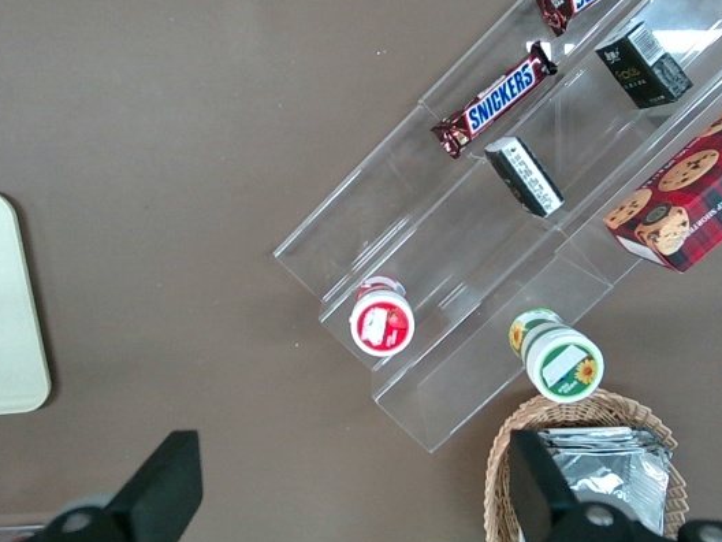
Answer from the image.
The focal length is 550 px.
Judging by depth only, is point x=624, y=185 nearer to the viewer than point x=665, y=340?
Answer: Yep
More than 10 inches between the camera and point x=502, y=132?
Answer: Yep
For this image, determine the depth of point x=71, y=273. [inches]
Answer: 24.5 inches
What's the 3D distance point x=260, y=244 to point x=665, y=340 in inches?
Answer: 18.7 inches
